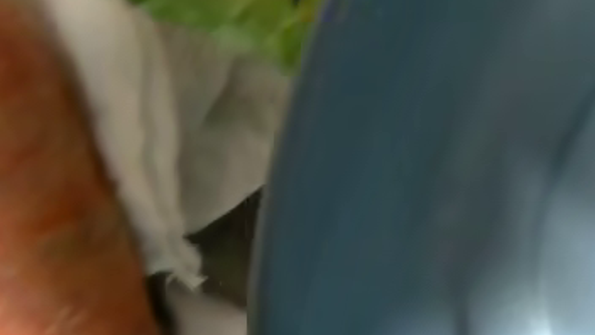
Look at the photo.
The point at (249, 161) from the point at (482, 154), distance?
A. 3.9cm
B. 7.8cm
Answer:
A. 3.9cm
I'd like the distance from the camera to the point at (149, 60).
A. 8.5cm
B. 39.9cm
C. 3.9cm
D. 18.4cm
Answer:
A. 8.5cm
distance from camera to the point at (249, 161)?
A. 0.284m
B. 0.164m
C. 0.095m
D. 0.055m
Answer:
C. 0.095m
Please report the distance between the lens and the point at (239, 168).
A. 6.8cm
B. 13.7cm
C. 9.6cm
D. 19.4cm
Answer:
C. 9.6cm
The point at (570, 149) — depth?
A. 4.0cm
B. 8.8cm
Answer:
B. 8.8cm
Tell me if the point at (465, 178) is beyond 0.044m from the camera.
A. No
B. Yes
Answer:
B. Yes
